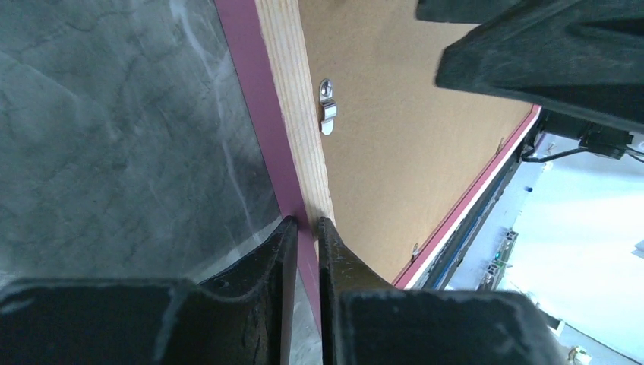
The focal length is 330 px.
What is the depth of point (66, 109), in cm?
8.0
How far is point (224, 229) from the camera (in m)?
0.134
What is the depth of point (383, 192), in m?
0.211
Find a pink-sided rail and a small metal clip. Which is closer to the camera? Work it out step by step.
Pink-sided rail: at (417, 266), depth ≈ 30.5 cm
Small metal clip: at (329, 106), depth ≈ 14.0 cm
Depths: 14.0 < 30.5
Closer: small metal clip
